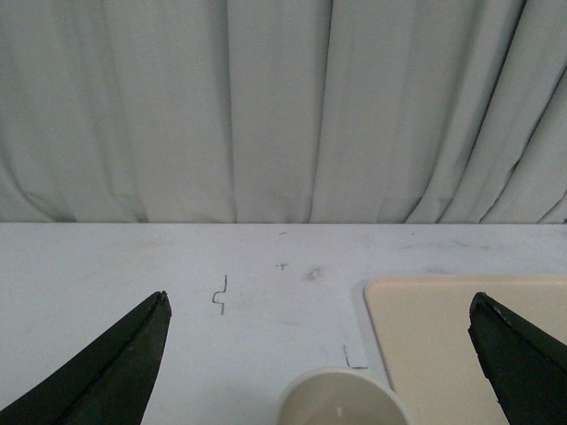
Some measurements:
### Give an estimate of the distance between point (119, 160) and point (11, 82). Measure in m.
About 0.156 meters, straight-line.

### How far does point (124, 371) sit from point (212, 115)? Measure in m.
About 0.448 meters apart.

### How far away from the viewer does point (124, 371) sit? Measure in m.
I'd say 0.076 meters.

### Between point (126, 15) and point (119, 160), which is at greater depth?
Point (119, 160) is the farther one.

